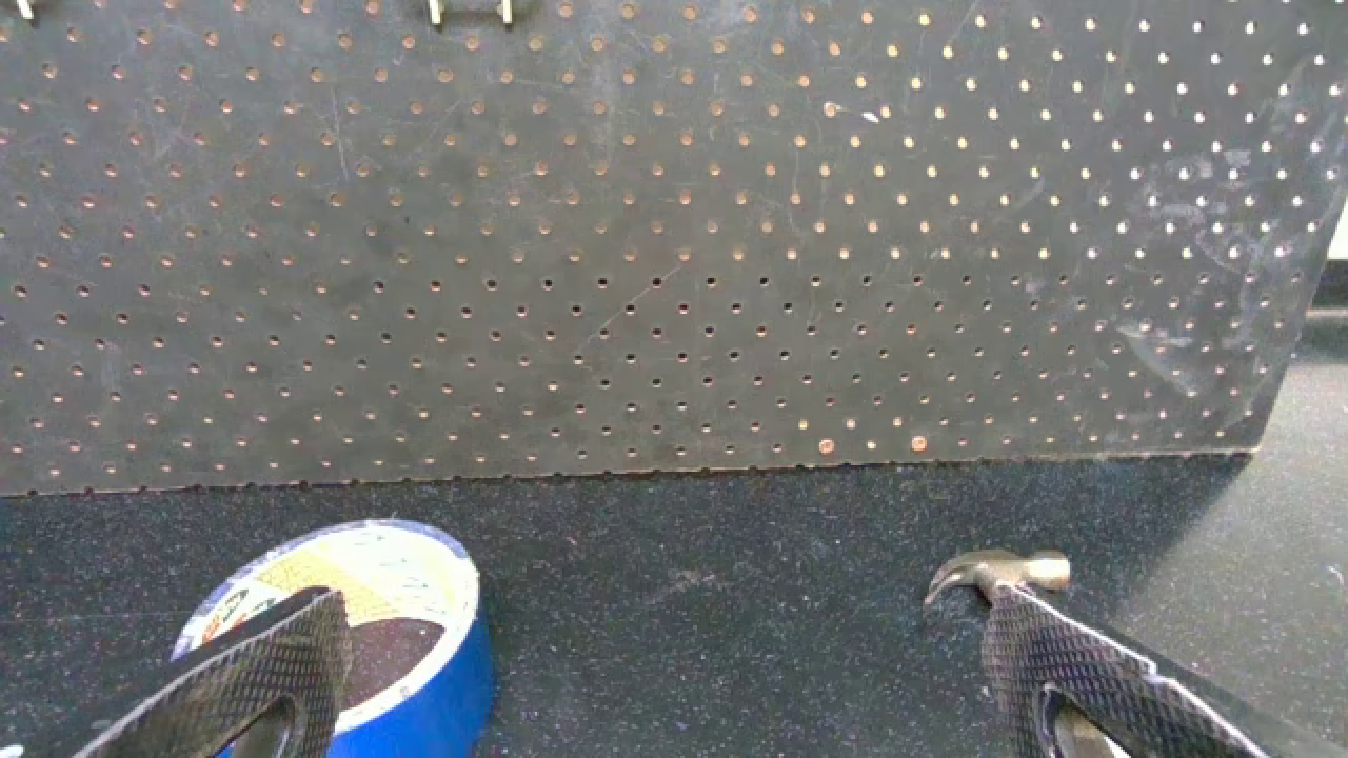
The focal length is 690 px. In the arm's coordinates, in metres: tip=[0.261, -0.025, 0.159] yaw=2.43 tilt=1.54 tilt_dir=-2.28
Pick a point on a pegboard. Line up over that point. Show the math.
Pegboard: pixel (620, 234)
Spot straight below the gripper: below the image
Offset right in the image ≈ -0.028 m
Offset up in the image ≈ 0.252 m
Image right, in the arm's axes = (cos(yaw), sin(yaw)) = (cos(2.43), sin(2.43)) = (-0.757, 0.653)
Image up, in the arm's axes = (-sin(yaw), cos(yaw)) = (-0.653, -0.757)
Move = offset right × image right + offset up × image up = -0.028 × (-0.757, 0.653) + 0.252 × (-0.653, -0.757) = (-0.143, -0.209) m
New position = tip + move = (0.261, -0.025) + (-0.143, -0.209) = (0.118, -0.234) m
Distance to move = √((-0.143)² + (-0.209)²) = 0.253 m
Lined up already (within 0.02 m)? 0.253 ≥ 0.02, so no
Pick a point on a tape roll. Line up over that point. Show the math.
Tape roll: pixel (394, 565)
Spot straight below the gripper: below the image
Offset right in the image ≈ -0.107 m
Offset up in the image ≈ 0.123 m
Image right, in the arm's axes = (cos(yaw), sin(yaw)) = (cos(2.43), sin(2.43)) = (-0.757, 0.653)
Image up, in the arm's axes = (-sin(yaw), cos(yaw)) = (-0.653, -0.757)
Move = offset right × image right + offset up × image up = -0.107 × (-0.757, 0.653) + 0.123 × (-0.653, -0.757) = (0.001, -0.163) m
New position = tip + move = (0.261, -0.025) + (0.001, -0.163) = (0.262, -0.188) m
Distance to move = √(0.001² + (-0.163)²) = 0.163 m
Lined up already (within 0.02 m)? 0.163 ≥ 0.02, so no
